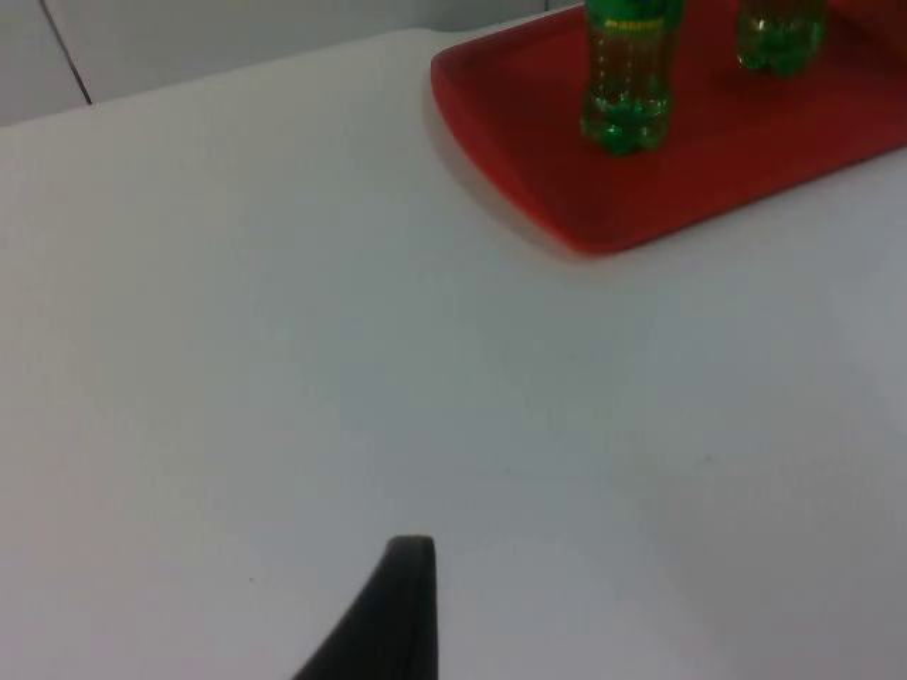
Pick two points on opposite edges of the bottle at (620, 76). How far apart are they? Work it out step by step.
Real size ≈ 5.2 cm
Edges: (590, 75), (669, 78)
Size in pixels = √((669 - 590)² + (78 - 75)²) = 79 px
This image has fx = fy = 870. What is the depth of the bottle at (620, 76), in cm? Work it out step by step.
Distance from the camera = focal length × real size / size in pixels = 870 × 5.2 / 79 = 57.3 cm
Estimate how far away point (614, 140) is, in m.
0.606
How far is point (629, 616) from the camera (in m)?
0.405
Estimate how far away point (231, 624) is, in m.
0.417
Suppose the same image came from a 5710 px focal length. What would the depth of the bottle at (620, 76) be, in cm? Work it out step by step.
Distance from the camera = focal length × real size / size in pixels = 5710 × 5.2 / 79 = 375.8 cm
